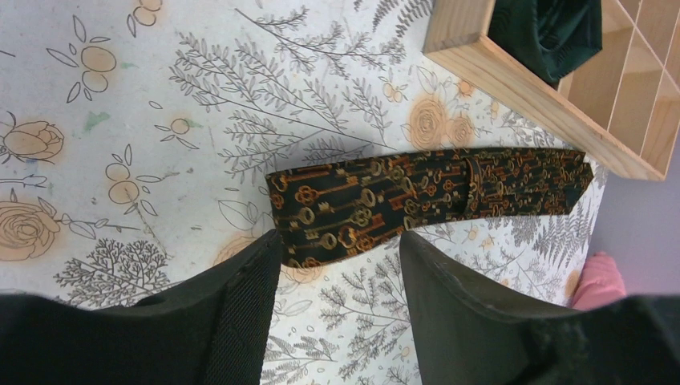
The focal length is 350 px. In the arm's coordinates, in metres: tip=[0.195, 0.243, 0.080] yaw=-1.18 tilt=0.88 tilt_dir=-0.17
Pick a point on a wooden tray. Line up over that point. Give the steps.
Wooden tray: pixel (610, 110)
Spot straight below the gripper: (297, 219)
Gap right in the image: about 0.341 m
Gap up in the image: about 0.069 m
Image right, in the arm's axes = (cos(yaw), sin(yaw)) = (cos(-1.18), sin(-1.18)) = (0.381, -0.925)
Image up, in the arm's axes = (-sin(yaw), cos(yaw)) = (0.925, 0.381)
Move = gap right * image right + gap up * image up = 0.341 * (0.381, -0.925) + 0.069 * (0.925, 0.381) = (0.194, -0.289) m
Goal = tip + move = (0.195, 0.243) + (0.194, -0.289) = (0.389, -0.046) m
Distance to move = sqrt(0.194^2 + (-0.289)^2) = 0.348 m
Already lined up (within 0.02 m)? 0.348 >= 0.02, so no
